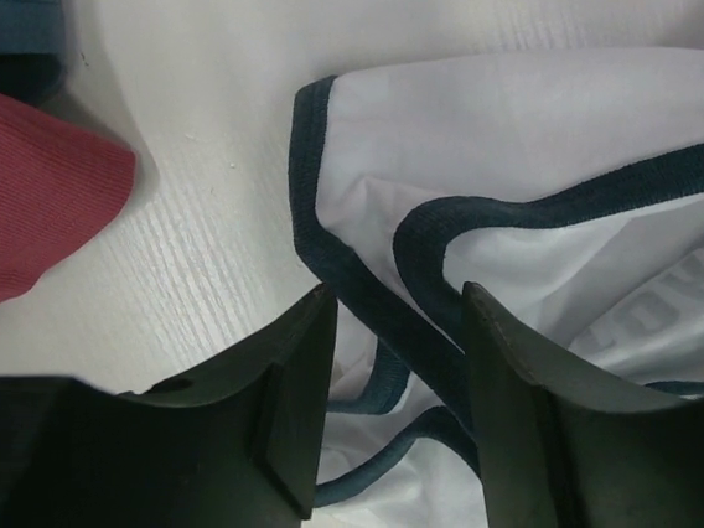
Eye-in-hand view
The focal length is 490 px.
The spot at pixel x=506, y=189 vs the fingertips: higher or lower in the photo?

higher

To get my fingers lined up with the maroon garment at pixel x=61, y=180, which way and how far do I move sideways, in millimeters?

118 mm to the left

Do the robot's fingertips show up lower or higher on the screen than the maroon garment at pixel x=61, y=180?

lower

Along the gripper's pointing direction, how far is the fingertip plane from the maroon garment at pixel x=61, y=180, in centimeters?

3.9 cm

